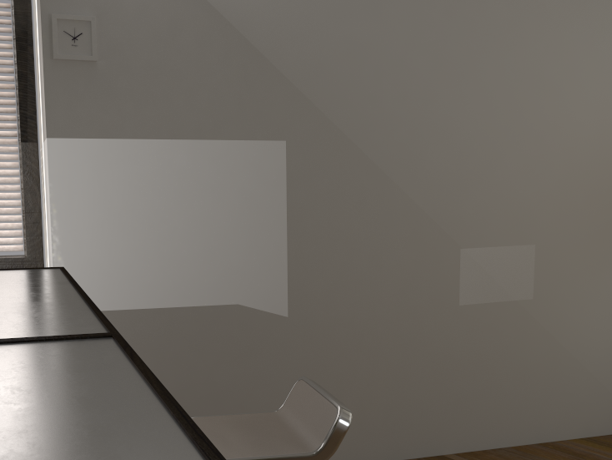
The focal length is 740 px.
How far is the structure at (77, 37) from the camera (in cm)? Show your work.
Opposite edges: (74, 15), (74, 59)
True span ~ 18.7 cm
Apparent span = 59 - 15 = 44 px
Distance = focal length * true span / apparent span = 740 * 18.7 / 44 = 314.5 cm
